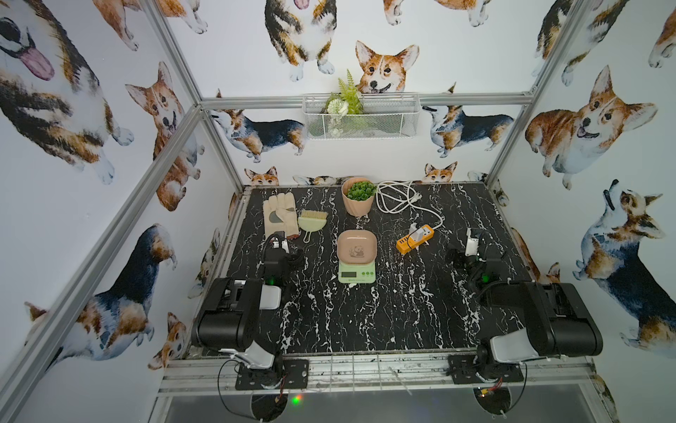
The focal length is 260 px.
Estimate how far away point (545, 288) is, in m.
0.53
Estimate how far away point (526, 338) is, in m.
0.53
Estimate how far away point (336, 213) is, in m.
1.14
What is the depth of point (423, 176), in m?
1.25
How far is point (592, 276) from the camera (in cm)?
75.6
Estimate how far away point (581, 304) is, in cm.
47.9
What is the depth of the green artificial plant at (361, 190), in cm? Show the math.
Edge pixels: (348, 197), (374, 184)
Physical span ≈ 11.4 cm
Span in pixels = sqrt((374 - 348)^2 + (197 - 184)^2) = 29 px
Distance = focal length * physical span / span in pixels = 260 * 11.4 / 29 = 102.2 cm
